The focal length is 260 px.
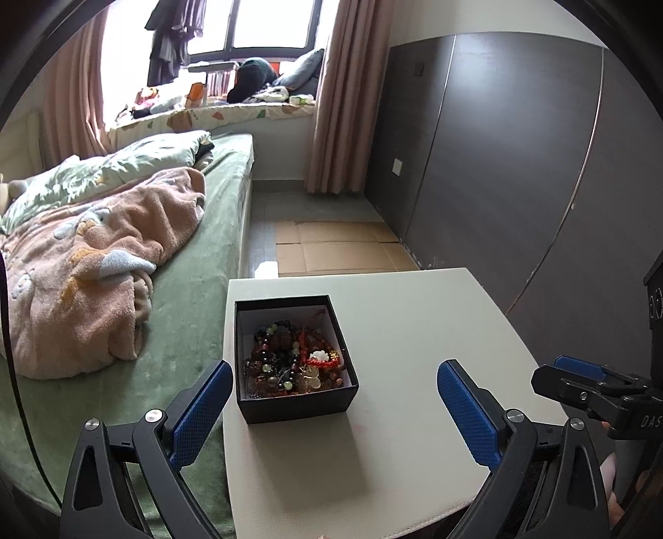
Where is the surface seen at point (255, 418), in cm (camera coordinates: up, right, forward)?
(-12.0, -7.2, 20.6)

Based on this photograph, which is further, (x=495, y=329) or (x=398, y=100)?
(x=398, y=100)

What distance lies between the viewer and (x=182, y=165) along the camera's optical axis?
0.602 metres

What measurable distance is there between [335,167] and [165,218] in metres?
1.367

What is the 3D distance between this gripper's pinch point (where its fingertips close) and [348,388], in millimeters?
87

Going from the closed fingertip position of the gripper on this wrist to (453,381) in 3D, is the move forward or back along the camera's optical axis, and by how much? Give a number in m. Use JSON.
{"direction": "back", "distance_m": 0.039}

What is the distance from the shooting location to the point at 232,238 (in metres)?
0.489

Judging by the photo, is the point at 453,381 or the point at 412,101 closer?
the point at 453,381

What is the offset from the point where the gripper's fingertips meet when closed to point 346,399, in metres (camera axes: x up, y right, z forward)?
(-0.065, 0.012, 0.086)

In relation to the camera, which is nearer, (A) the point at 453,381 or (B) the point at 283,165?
(A) the point at 453,381

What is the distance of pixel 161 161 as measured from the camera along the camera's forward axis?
57.0cm

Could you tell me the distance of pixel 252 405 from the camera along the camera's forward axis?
0.186 metres

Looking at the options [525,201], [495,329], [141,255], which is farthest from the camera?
[525,201]

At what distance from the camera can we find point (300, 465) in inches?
7.54

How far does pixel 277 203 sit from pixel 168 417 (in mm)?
1638

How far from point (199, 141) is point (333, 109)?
2.993 feet

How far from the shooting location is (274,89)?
137.7cm

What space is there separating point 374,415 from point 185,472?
200 mm

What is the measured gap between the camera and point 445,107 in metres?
0.836

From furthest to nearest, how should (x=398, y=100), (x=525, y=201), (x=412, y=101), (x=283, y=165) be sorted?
(x=283, y=165) > (x=398, y=100) > (x=412, y=101) > (x=525, y=201)

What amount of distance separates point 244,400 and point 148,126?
1866 millimetres

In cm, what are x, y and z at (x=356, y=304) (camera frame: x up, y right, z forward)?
(-2.3, 3.3, 36.1)

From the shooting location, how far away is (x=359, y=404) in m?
0.250

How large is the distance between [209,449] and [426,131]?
1.355 meters

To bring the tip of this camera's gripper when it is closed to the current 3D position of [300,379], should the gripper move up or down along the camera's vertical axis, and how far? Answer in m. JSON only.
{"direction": "down", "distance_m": 0.053}

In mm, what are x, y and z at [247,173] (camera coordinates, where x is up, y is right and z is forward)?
(467, -351, 923)

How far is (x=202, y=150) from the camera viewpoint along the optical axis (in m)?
0.731
